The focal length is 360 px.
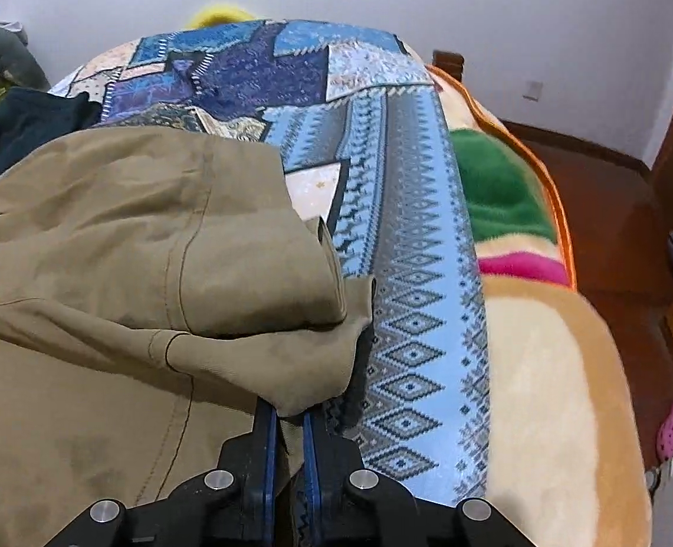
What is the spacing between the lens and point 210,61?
0.498 meters

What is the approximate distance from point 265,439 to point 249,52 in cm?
57.2

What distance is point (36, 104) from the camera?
1.174 feet

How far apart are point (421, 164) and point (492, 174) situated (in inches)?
2.15

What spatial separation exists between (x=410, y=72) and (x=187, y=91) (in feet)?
1.076

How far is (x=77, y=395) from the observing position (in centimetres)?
12.5

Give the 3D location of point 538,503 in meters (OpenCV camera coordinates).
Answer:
(0.074, 0.074, 0.093)

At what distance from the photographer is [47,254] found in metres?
0.155

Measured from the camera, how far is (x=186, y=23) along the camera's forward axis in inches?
43.07

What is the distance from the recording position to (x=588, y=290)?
3.095 feet

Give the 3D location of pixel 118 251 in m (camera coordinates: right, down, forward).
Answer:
(-0.108, -0.014, 0.160)

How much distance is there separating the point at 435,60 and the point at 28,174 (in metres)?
0.796

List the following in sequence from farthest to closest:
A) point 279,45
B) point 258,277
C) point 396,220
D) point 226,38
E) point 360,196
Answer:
point 226,38, point 279,45, point 360,196, point 396,220, point 258,277

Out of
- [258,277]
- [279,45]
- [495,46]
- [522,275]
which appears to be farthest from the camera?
[495,46]

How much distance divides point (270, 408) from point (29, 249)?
0.179 meters

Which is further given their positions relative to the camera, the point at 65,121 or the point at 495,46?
the point at 495,46

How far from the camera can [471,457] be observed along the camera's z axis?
0.107 meters

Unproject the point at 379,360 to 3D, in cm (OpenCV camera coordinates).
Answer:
(1.8, 3.5, 14.4)

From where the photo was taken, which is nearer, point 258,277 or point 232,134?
point 258,277

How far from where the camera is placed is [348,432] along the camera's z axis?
0.126 meters

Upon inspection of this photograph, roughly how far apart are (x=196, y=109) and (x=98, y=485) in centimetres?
37.7

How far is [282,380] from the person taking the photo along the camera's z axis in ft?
0.384

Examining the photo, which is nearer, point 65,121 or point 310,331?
point 310,331
